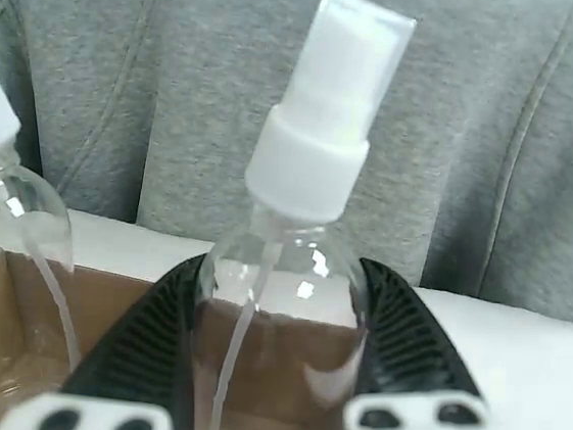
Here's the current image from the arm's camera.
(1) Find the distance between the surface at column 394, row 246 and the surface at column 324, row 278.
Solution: 16.1 cm
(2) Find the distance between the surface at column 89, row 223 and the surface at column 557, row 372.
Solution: 29.4 cm
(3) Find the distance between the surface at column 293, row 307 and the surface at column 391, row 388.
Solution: 3.1 cm
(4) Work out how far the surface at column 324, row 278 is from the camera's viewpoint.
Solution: 10.9 cm
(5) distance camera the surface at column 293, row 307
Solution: 10.7 cm
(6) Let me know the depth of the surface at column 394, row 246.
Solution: 26.1 cm
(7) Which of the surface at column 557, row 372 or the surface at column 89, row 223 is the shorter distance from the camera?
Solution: the surface at column 557, row 372
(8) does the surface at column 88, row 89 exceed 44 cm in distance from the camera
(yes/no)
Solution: no
